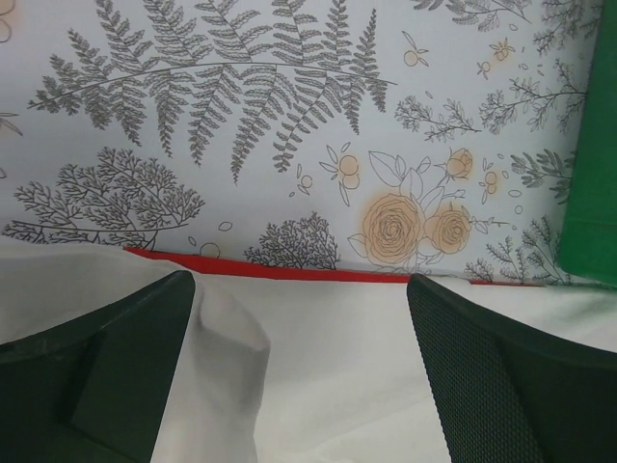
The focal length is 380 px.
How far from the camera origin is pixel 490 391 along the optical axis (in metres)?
0.084

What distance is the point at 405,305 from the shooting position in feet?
0.716

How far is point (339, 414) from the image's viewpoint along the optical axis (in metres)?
0.212

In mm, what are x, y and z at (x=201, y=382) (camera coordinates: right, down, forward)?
(-47, 70, 179)

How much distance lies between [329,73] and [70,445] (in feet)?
0.563

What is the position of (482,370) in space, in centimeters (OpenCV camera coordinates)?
(4.2, 3.2, 8.7)

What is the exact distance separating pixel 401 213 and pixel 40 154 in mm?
170

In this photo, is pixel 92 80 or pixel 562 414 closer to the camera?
pixel 562 414

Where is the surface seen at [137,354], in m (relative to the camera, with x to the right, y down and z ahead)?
(-0.044, 0.032, 0.101)

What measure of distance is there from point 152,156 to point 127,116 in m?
0.019

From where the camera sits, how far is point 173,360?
0.422 ft

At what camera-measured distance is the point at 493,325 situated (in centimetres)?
9.1

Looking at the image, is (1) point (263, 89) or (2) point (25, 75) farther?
(1) point (263, 89)

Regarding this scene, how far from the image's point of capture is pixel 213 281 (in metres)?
0.174

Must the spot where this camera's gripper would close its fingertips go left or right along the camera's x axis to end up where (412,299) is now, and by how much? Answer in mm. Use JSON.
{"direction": "right", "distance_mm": 44}

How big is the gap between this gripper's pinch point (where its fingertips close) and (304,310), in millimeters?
50

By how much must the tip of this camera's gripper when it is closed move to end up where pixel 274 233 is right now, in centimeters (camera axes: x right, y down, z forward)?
(-1.2, -1.9, 3.4)

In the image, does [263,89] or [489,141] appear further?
[489,141]

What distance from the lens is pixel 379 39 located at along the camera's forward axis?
18.9 centimetres

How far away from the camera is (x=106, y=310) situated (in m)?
0.100

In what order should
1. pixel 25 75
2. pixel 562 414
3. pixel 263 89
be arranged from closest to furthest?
pixel 562 414 < pixel 25 75 < pixel 263 89

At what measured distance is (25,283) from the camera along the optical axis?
0.483ft

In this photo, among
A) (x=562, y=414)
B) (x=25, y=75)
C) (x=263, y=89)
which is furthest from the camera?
(x=263, y=89)

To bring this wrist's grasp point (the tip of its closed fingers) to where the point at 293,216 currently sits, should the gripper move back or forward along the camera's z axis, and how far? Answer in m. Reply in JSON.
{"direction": "forward", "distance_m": 0.037}

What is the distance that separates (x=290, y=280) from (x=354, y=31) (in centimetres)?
12.6

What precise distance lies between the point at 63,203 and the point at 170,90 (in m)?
0.063

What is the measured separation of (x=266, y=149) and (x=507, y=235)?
0.544 ft
